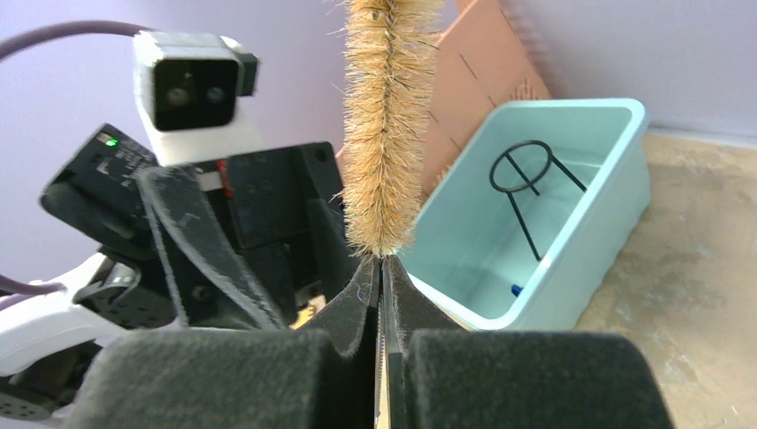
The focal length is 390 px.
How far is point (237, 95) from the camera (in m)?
0.205
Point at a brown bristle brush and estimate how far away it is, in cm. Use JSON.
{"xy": [393, 35], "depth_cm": 10.2}
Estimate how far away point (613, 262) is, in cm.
46.7
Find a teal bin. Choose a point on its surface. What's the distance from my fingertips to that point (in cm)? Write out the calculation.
Where the fingertips would meet: pixel (381, 260), depth ≈ 15.0 cm
Teal bin: pixel (471, 261), depth ≈ 58.3 cm
Ahead = object depth - fingertip depth = 58.3 - 15.0 = 43.3 cm
Right of the fingertips ≈ 13.1 cm
Down from the fingertips ≈ 4.6 cm
Total distance = sqrt(ahead^2 + right^2 + down^2) = sqrt(43.3^2 + 13.1^2 + 4.6^2) = 45.5 cm
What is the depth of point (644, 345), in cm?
39.7
